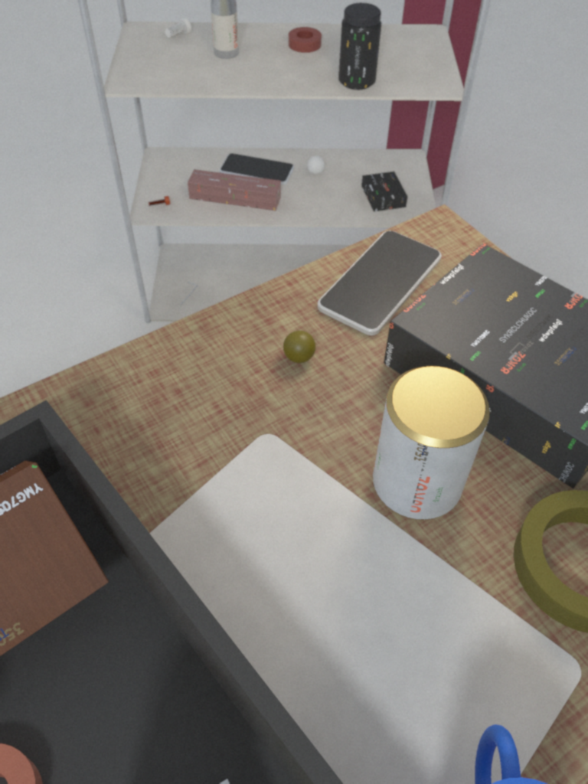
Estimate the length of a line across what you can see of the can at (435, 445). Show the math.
Physical size ~ 7.0 cm
Edges: (381, 427), (474, 458)
Apparent size = sqrt((474 - 381)**2 + (458 - 427)**2) = 98 px
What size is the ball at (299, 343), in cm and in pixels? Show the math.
Physical size ~ 3.0 cm
Edges: (299, 330), (299, 362)
Apparent size = 362 - 330 = 32 px
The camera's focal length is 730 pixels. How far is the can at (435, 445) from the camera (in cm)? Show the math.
Distance from the camera = focal length * physical size / apparent size = 730 * 7.0 / 98 = 52.1 cm
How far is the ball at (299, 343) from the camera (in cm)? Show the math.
Distance from the camera = focal length * physical size / apparent size = 730 * 3.0 / 32 = 68.4 cm
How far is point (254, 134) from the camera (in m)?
2.20
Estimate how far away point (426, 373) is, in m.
0.54
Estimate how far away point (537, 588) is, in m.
0.53
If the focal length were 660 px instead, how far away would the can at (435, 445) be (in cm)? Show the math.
Distance from the camera = focal length * physical size / apparent size = 660 * 7.0 / 98 = 47.1 cm
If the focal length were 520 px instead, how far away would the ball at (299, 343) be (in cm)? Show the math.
Distance from the camera = focal length * physical size / apparent size = 520 * 3.0 / 32 = 48.8 cm
